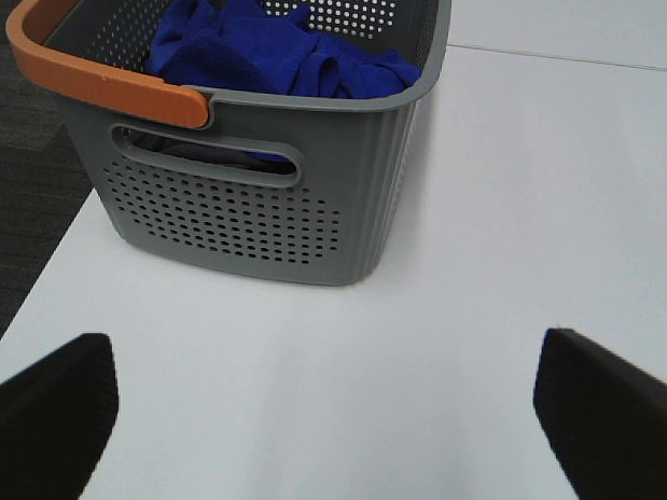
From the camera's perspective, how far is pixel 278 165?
36.6 centimetres

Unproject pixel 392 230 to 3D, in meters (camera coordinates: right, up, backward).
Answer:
(0.053, 0.018, -0.478)

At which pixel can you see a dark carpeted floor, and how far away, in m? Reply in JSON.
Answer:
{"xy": [22, 209], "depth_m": 1.370}

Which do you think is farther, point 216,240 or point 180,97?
point 216,240

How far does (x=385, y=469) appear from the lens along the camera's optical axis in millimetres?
350

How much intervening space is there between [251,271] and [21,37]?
21.7 cm

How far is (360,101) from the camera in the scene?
279mm

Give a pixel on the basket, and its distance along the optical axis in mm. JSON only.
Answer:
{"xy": [252, 220], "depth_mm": 369}

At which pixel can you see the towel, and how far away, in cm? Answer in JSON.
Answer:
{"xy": [274, 54], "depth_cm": 47.2}

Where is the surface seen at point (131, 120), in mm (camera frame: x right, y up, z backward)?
(-119, 77, -311)

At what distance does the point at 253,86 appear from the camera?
0.423 meters

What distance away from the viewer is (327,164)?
31.5 centimetres

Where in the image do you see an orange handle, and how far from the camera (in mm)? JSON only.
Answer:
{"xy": [103, 86], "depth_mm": 287}

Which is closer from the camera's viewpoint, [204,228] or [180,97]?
[180,97]

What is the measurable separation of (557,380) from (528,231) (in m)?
0.396

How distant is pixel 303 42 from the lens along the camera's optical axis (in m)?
0.485

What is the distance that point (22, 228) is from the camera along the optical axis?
1329 millimetres

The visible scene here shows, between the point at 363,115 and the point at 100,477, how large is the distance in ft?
0.896

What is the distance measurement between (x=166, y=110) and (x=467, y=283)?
277 mm

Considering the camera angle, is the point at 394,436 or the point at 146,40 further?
the point at 146,40

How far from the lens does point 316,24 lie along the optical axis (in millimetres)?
615
